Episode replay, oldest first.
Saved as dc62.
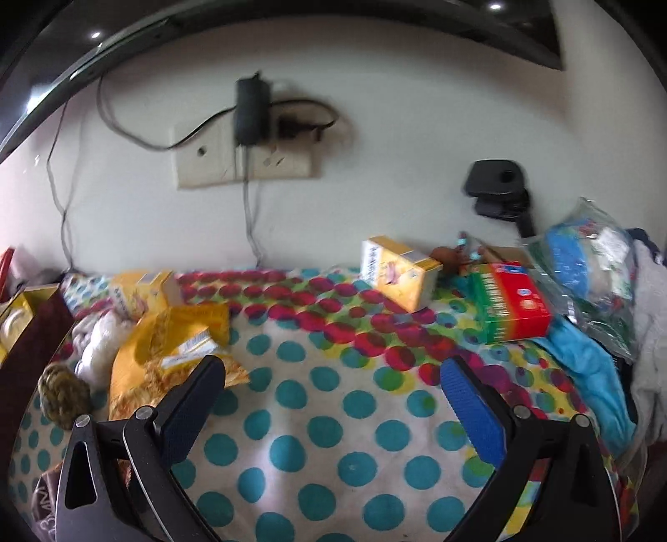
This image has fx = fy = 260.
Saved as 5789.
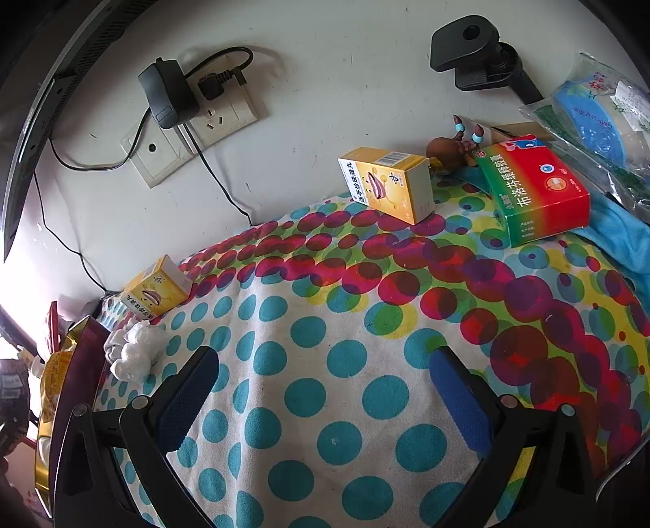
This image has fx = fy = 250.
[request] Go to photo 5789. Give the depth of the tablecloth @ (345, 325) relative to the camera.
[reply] 156 mm.
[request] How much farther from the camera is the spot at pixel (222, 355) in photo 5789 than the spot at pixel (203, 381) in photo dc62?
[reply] 95 mm.
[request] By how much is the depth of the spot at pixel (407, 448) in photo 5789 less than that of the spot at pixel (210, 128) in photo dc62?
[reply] 134 mm.
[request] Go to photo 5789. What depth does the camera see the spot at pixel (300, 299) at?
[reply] 184 mm.
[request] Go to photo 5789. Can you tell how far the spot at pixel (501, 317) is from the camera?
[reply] 114 mm.
